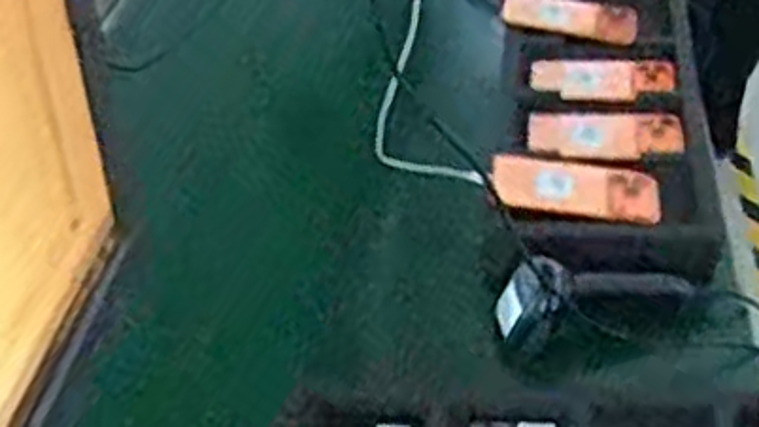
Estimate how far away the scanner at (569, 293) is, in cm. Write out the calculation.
Opposite edges: (500, 342), (687, 280)
Actual size ~ 18.4 cm
Size in pixels = sqrt((687 - 500)**2 + (342 - 280)**2) = 197 px
Focal length ~ 1120 px
Depth = focal length * actual size / size in pixels = 1120 * 18.4 / 197 = 104.6 cm
